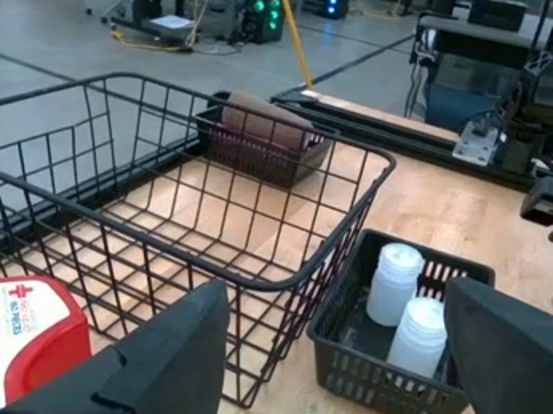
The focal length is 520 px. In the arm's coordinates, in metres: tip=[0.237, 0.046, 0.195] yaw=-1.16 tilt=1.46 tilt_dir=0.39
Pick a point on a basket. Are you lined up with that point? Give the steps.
Basket: at (419, 400)
Where the gripper would land if lowered vertically: below the image
Gap right in the image ≈ 0.102 m
Gap up in the image ≈ 0.143 m
Image right, in the arm's axes = (cos(yaw), sin(yaw)) = (cos(-1.16), sin(-1.16)) = (0.399, -0.917)
Image up, in the arm's axes = (-sin(yaw), cos(yaw)) = (0.917, 0.399)
Move = gap right · image right + gap up · image up = 0.102 · (0.399, -0.917) + 0.143 · (0.917, 0.399) = (0.172, -0.036) m
Goal = tip + move = (0.237, 0.046) + (0.172, -0.036) = (0.409, 0.010) m
Distance to move = √(0.172² + (-0.036)²) = 0.176 m
Lined up (within 0.02 m)? 0.176 ≥ 0.02, so no
